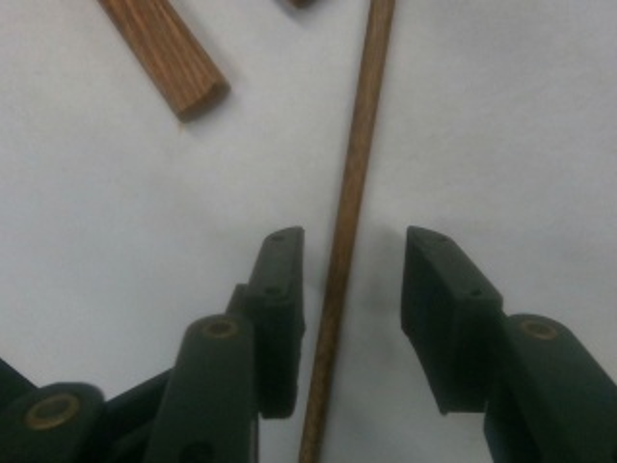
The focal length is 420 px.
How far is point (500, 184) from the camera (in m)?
0.113
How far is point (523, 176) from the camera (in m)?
0.112
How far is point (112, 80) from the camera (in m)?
0.122
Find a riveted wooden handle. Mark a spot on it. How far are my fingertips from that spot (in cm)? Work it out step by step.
Where the fingertips would meet: at (348, 256), depth ~ 11.2 cm
Riveted wooden handle: at (178, 64), depth ~ 11.1 cm
Forward = object depth - fingertip depth = 11.1 - 11.2 = -0.1 cm
Right of the fingertips ~ -4.5 cm
Down from the fingertips ~ -5.1 cm
Distance = sqrt(forward**2 + right**2 + down**2) = sqrt((-0.1)**2 + (-4.5)**2 + (-5.1)**2) = 6.8 cm
